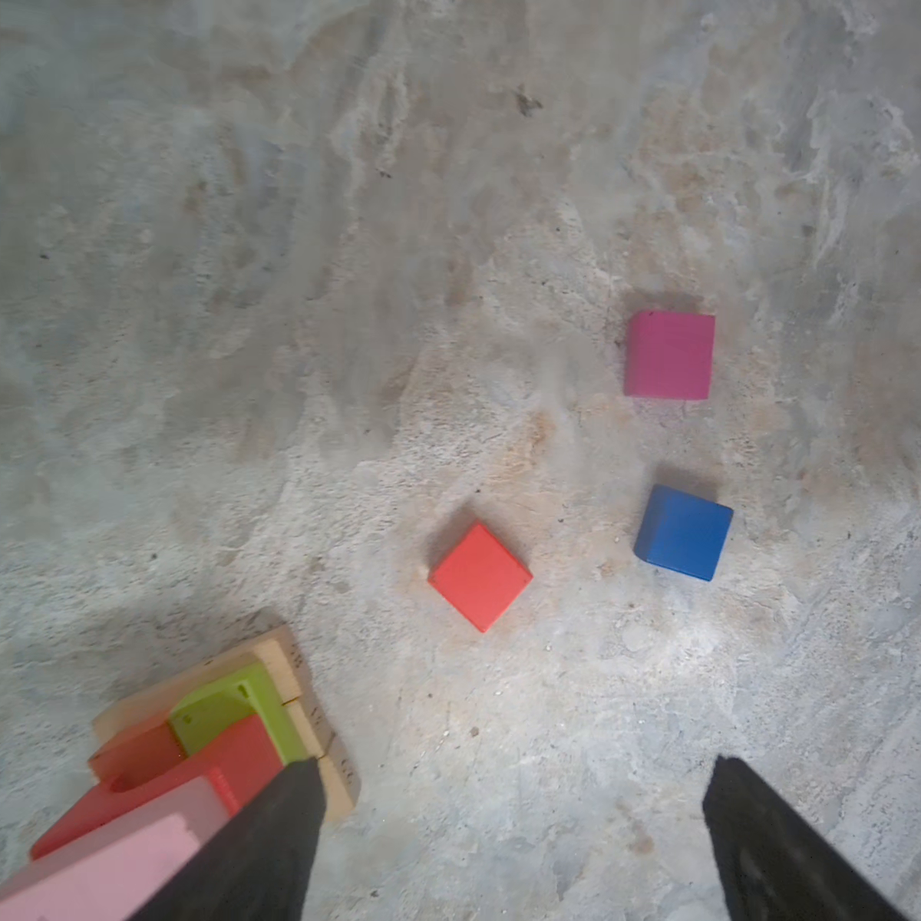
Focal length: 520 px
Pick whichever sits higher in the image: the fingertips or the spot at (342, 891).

the fingertips

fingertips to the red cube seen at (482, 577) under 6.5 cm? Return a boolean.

false

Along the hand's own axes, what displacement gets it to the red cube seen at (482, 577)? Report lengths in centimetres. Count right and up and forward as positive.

-1.3, -3.1, 10.3

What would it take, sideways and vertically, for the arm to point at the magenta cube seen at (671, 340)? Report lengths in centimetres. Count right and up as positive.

6.0, 4.6

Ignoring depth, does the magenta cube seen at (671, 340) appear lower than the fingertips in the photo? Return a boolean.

false

